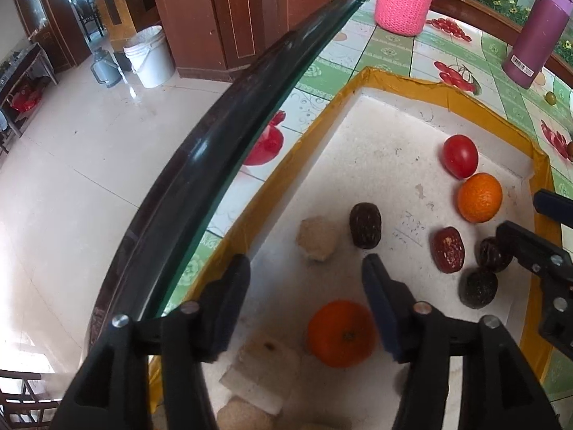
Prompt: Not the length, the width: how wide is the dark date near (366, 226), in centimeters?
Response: 1.9 cm

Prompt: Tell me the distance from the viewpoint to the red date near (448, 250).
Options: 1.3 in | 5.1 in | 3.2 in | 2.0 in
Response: 5.1 in

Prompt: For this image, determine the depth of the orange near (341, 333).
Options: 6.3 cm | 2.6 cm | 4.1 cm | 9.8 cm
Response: 9.8 cm

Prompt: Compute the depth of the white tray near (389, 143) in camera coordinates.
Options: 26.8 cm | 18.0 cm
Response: 18.0 cm

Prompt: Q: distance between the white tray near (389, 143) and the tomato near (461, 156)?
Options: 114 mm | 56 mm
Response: 56 mm

